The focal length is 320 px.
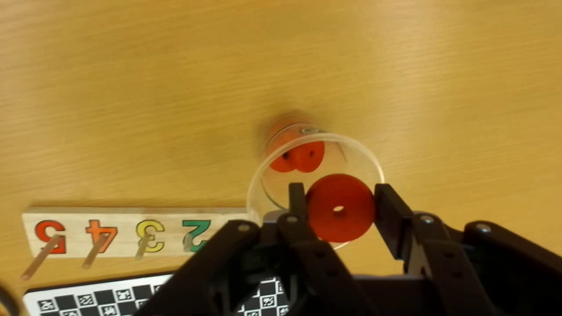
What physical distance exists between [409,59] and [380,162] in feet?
0.34

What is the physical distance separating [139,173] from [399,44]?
0.27 metres

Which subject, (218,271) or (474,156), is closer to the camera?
(218,271)

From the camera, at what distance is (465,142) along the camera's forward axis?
13.43 inches

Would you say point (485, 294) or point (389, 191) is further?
point (389, 191)

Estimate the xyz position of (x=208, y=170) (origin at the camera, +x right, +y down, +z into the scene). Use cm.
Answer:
(-7.2, 0.9, 31.4)

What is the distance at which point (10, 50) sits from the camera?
244 mm

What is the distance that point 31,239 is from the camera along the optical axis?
0.31 metres

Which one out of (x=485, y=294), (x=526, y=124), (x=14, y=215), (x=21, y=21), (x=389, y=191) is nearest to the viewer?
(x=485, y=294)

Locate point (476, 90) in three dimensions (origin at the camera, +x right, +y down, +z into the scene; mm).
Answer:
(188, -68, 314)

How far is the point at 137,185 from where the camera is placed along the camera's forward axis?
12.28 inches

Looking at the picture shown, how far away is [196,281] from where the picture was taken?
0.09 m

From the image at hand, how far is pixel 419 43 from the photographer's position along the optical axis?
284 mm

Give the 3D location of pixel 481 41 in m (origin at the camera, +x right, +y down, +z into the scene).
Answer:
(0.180, -0.107, 0.291)

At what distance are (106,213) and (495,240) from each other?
0.31 meters

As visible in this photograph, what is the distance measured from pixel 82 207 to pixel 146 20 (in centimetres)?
18.7

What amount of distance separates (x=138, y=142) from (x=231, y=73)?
0.349ft

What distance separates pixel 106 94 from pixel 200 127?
0.08 meters

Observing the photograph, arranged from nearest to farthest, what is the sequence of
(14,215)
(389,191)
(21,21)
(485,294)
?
(485,294) → (389,191) → (21,21) → (14,215)

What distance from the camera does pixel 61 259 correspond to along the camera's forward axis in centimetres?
33.6

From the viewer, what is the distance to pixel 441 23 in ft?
0.91

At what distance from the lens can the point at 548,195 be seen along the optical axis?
0.40 meters
